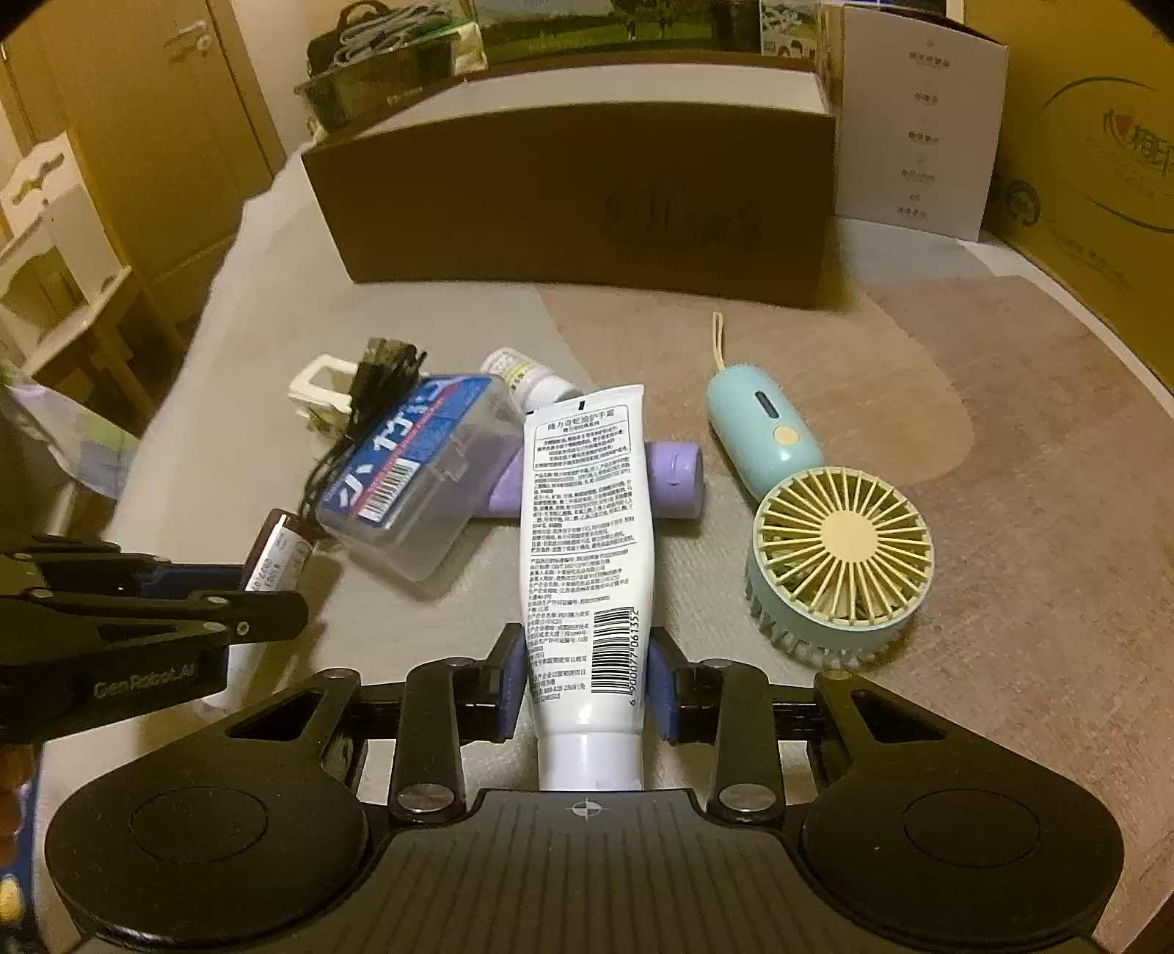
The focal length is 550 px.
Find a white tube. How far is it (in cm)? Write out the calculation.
Pixel: (588, 561)
Edges: (520, 588), (652, 588)
Size in the image = 652 − 520 = 132 px
Physical size ≈ 3.5 cm
Depth = focal length × physical size ÷ size in the image = 550 × 3.5 ÷ 132 = 14.6 cm
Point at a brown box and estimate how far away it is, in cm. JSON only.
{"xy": [711, 197], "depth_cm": 25.0}
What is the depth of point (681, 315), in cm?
29.3
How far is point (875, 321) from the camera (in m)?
0.274
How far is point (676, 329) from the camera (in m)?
0.286
